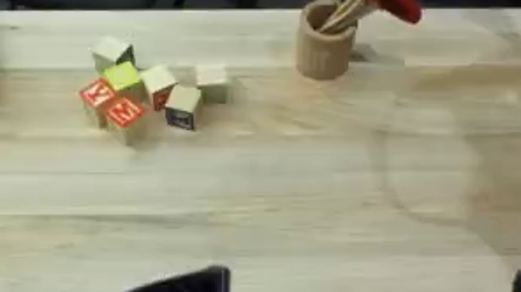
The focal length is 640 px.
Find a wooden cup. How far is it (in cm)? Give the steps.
Pixel: (324, 50)
Edges: (299, 35), (352, 43)
Span in pixels = sqrt((352 - 299)^2 + (43 - 35)^2) = 54 px
Actual span ≈ 5.5 cm
Distance = focal length * actual span / span in pixels = 640 * 5.5 / 54 = 65.2 cm
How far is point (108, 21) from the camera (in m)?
0.72
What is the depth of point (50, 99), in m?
0.67
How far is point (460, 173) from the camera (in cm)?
62.4
